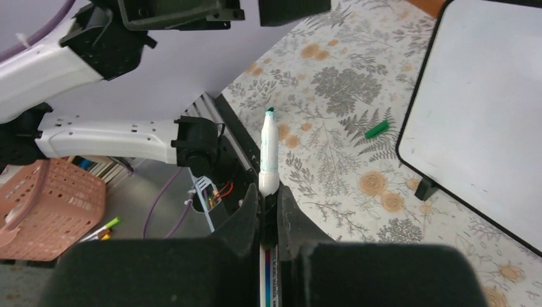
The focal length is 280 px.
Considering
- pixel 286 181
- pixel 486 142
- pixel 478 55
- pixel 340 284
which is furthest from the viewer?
pixel 286 181

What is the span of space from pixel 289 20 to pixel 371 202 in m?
0.289

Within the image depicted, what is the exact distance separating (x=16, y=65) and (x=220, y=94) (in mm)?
518

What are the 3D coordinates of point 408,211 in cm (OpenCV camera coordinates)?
(18.4, 7.5, 37.5)

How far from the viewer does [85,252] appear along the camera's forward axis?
0.107 ft

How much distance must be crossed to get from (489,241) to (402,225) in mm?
94

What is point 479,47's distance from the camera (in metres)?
0.258

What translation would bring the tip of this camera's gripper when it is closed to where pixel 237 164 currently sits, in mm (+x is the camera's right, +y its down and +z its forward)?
(-72, -3, 409)

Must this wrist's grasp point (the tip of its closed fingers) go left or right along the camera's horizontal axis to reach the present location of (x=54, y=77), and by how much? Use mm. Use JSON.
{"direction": "left", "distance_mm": 253}

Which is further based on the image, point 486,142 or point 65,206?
point 65,206

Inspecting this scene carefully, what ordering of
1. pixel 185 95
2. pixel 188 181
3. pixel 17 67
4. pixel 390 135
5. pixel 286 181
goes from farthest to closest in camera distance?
1. pixel 185 95
2. pixel 188 181
3. pixel 286 181
4. pixel 390 135
5. pixel 17 67

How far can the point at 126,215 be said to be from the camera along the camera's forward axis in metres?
0.678

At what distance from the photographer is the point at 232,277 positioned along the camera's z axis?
1.51 inches

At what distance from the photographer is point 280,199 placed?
0.385 feet

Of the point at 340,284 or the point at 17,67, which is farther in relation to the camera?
the point at 17,67

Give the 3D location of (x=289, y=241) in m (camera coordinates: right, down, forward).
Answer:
(0.004, 0.023, 0.075)

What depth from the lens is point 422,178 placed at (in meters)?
0.353

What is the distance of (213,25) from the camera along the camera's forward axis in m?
0.230

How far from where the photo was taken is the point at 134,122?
0.445 m

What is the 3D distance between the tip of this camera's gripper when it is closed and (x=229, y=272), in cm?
11.3

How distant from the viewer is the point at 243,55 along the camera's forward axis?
0.755 m

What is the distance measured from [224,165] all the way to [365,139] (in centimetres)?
25.8

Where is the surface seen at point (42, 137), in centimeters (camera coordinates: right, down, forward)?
(-33.7, -2.7, 39.8)

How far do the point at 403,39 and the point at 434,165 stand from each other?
11.60 inches

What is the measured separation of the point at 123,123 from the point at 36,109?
0.387 feet

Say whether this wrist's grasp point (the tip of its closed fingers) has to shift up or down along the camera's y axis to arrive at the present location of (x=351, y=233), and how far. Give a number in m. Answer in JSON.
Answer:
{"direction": "down", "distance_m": 0.093}

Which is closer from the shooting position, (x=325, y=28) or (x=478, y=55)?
(x=478, y=55)
